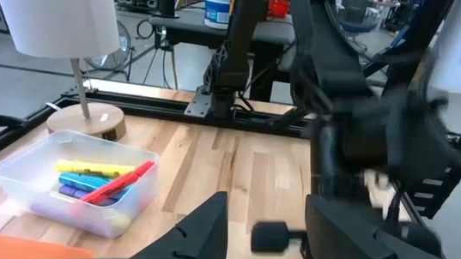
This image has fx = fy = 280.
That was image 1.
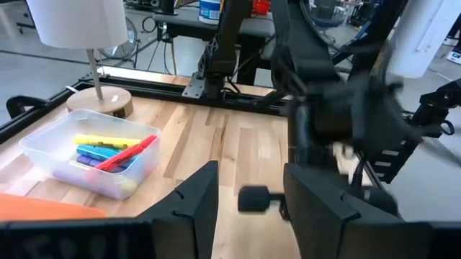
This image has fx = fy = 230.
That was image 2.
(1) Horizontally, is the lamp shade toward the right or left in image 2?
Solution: left
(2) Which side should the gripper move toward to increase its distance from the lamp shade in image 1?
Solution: right
